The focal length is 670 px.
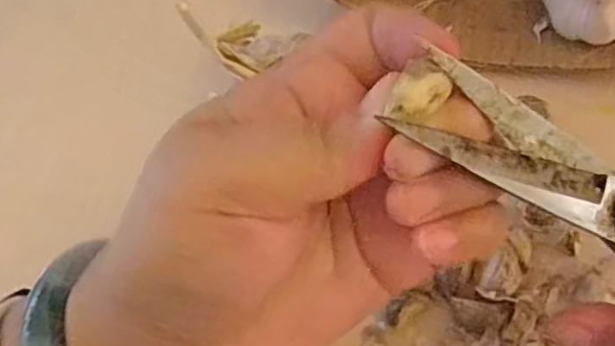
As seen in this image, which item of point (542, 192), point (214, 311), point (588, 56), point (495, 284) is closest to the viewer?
point (542, 192)

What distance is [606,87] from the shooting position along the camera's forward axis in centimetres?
33.6

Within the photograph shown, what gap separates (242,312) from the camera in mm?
192

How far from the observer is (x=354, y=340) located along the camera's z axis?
30.5 centimetres

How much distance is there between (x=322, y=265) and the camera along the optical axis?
200 mm

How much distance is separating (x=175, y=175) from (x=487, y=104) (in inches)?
3.22

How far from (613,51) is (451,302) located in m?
0.161

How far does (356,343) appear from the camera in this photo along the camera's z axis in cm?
30.4

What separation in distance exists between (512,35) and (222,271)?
0.241m

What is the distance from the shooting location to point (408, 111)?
0.158 m

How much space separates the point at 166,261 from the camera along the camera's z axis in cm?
18.3

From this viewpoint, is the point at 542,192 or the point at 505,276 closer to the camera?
the point at 542,192

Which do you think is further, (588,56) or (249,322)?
(588,56)

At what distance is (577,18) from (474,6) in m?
0.065

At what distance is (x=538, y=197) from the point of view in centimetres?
16.4

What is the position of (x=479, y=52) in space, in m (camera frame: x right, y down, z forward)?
(0.092, -0.065, 0.353)

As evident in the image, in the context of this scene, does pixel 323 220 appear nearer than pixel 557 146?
No

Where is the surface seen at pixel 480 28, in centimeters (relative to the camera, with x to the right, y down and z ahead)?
(9.5, -8.0, 36.3)

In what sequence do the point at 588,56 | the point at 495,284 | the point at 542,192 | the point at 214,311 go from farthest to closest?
the point at 588,56, the point at 495,284, the point at 214,311, the point at 542,192

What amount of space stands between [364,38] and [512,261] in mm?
146

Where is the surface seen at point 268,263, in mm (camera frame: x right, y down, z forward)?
(-9, 24, 185)

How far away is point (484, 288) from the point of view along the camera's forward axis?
293mm

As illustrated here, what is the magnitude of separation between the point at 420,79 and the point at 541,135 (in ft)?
0.124
